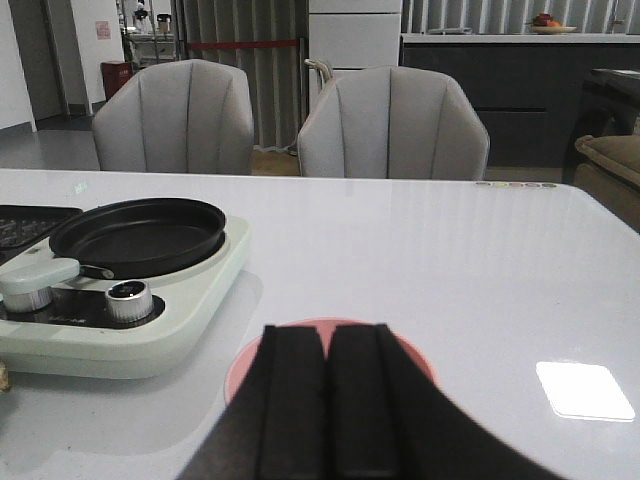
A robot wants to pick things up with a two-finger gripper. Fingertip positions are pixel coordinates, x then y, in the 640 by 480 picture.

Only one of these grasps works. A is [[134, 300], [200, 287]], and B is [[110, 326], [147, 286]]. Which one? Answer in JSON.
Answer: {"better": "B", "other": "finger_hits_object"}

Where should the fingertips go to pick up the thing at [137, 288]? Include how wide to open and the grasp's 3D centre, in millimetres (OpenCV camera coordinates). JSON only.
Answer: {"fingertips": [[91, 311], [166, 299]], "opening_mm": 55, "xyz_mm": [-154, 60, 390]}

